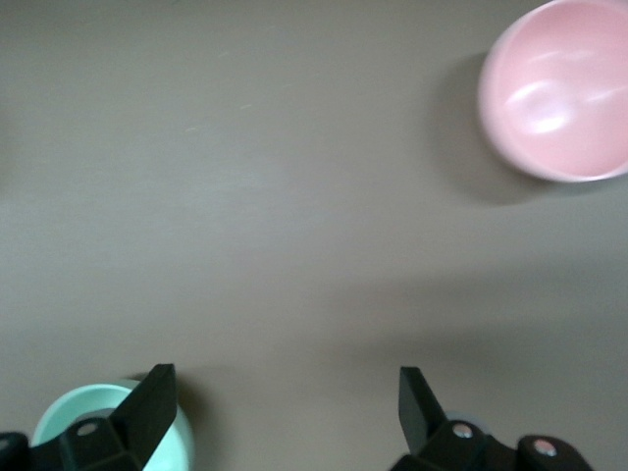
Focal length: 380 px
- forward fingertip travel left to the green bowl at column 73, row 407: 15.2 cm
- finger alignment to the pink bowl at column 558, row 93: 21.7 cm to the right; 16.2 cm up
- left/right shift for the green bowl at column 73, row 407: 19.9 cm to the left
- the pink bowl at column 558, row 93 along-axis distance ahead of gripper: 17.2 cm
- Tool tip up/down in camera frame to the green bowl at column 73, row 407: Down
